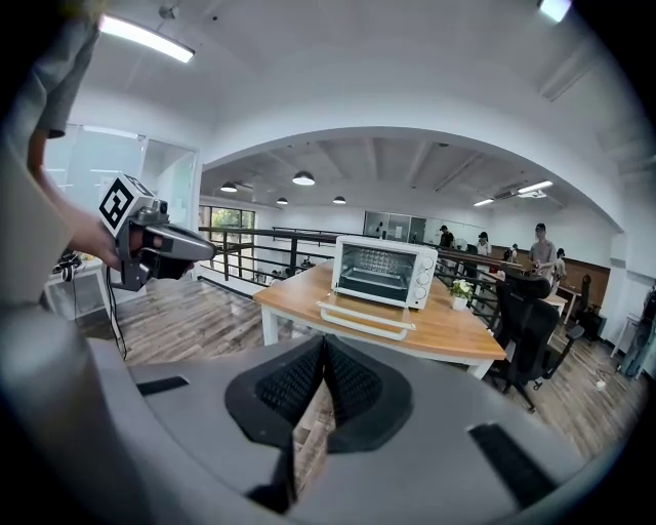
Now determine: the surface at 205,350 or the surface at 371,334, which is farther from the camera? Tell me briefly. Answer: The surface at 205,350, by depth.
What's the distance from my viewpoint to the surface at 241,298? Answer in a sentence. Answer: Its depth is about 206.4 cm.
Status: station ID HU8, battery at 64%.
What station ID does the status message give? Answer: The station ID is HU8.
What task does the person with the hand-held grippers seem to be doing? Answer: Handling a toaster oven
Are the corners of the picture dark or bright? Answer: Dark
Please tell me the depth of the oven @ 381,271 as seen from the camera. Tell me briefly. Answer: 86.7 cm from the camera.
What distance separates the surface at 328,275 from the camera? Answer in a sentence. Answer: That's 101.7 cm.
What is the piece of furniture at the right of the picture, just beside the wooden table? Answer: It is a black office chair.
